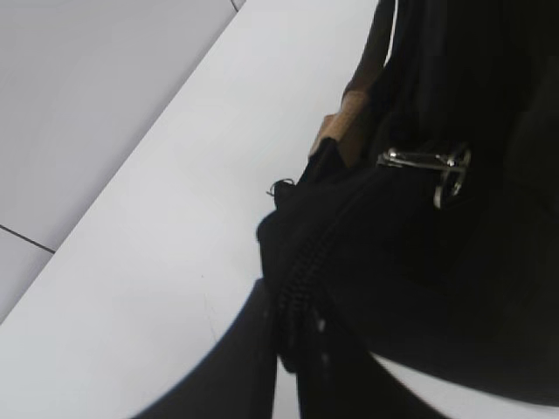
> Can you measure the point at <265, 76> to the point at <316, 397> in inches? Leave out the unit.
18
> Measure the point at <282, 86> to the point at <70, 161>, straight line. (Unit: inches) Leave out the unit.
11
> What's the as-the-crow-flies distance from the point at <315, 407> to the point at <230, 305> in inches? Leave out the unit.
13
